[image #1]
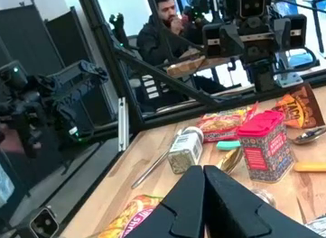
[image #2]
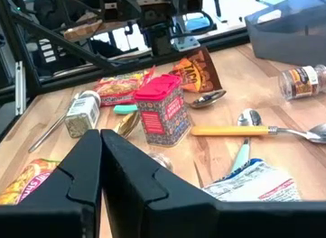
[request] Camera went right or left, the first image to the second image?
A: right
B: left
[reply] A: right
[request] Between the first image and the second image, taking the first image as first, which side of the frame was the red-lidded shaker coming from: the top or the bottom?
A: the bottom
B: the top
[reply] A: the bottom
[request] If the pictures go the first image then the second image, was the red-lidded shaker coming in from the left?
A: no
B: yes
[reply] A: no
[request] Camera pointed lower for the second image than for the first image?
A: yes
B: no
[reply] A: yes
